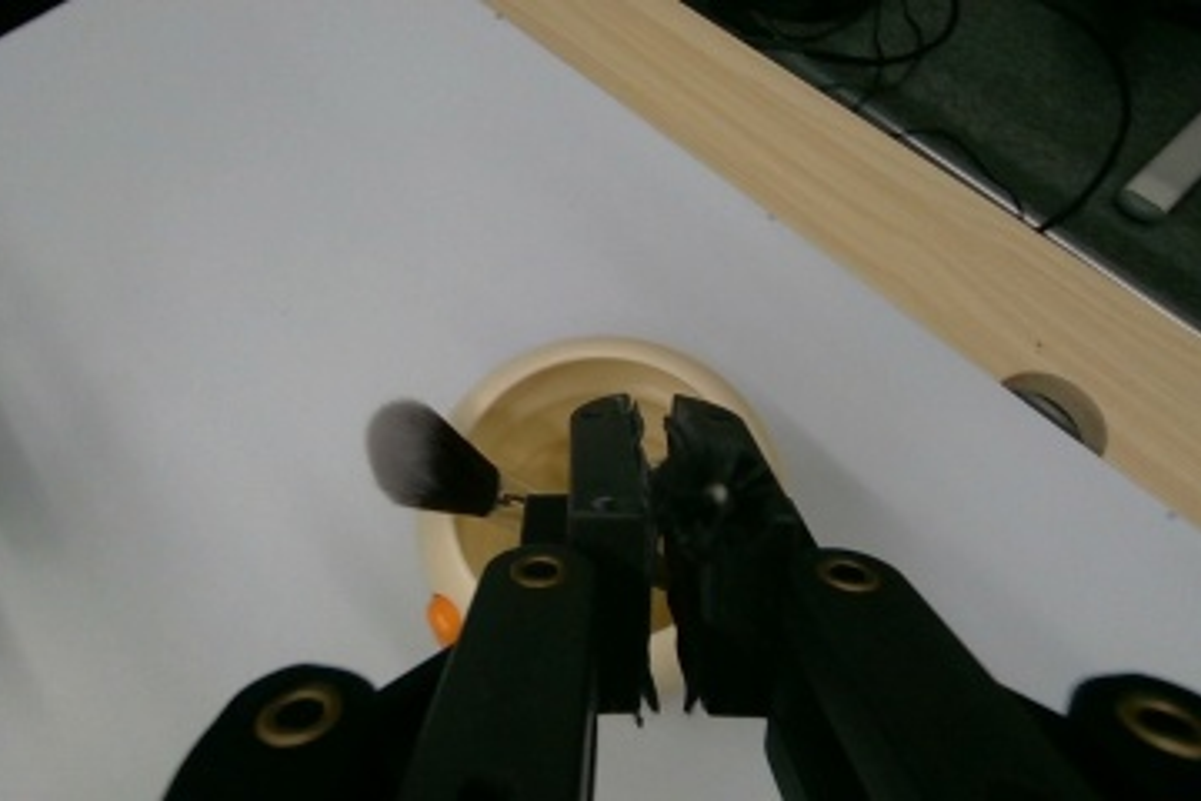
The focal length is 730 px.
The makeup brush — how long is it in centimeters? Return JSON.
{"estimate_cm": 3.7}
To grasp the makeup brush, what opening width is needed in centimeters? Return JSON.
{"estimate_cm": 2.0}
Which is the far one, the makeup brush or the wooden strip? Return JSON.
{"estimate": "wooden strip"}
